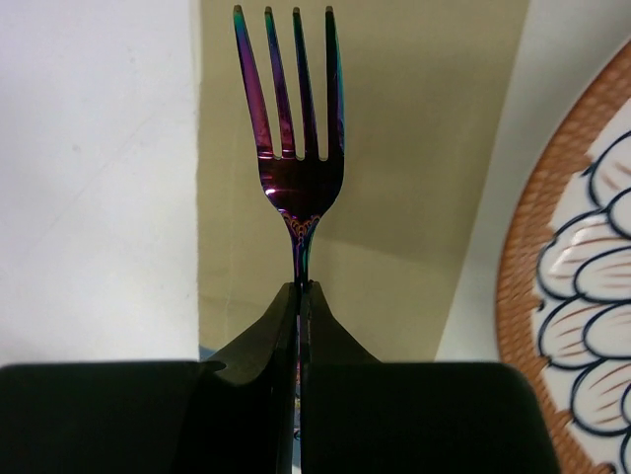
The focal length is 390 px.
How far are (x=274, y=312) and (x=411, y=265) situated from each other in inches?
2.93

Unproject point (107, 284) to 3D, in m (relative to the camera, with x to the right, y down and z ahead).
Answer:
(-0.154, 0.033, 0.284)

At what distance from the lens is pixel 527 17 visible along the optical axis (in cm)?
11.5

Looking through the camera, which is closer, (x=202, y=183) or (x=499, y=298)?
(x=499, y=298)

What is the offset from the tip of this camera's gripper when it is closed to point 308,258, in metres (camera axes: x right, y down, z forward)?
(0.002, -0.013, -0.011)

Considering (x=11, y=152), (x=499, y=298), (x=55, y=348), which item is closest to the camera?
(x=499, y=298)

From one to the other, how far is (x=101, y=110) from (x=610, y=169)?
240mm

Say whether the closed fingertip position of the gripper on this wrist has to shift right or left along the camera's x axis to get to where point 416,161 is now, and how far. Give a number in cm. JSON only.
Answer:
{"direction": "right", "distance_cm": 4.2}

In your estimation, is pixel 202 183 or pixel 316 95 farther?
pixel 202 183

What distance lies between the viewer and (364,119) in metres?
0.149

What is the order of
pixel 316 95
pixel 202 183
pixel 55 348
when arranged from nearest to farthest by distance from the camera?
1. pixel 316 95
2. pixel 202 183
3. pixel 55 348

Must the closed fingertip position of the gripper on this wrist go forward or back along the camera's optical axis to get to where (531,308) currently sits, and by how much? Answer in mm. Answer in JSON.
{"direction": "back", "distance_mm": 26}

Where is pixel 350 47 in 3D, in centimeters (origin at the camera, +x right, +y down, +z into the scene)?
(1.2, -7.0, 14.1)

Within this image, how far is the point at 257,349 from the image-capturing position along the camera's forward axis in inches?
3.29

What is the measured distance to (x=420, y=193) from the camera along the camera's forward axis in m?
0.149

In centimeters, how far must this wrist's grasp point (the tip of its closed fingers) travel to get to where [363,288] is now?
3.8

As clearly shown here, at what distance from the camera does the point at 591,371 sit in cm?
13.0

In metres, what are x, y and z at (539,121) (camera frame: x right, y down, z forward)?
(0.071, -0.037, 0.123)

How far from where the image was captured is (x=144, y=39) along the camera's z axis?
18.7 centimetres

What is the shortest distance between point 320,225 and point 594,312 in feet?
0.348

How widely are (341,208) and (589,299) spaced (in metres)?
0.094

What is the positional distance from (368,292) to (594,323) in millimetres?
85

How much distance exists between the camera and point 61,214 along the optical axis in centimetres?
27.9

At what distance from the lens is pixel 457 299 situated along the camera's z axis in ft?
0.518

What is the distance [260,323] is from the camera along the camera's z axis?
0.332 ft

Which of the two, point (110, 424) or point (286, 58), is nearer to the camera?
point (110, 424)

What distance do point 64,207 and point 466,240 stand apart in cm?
26.8
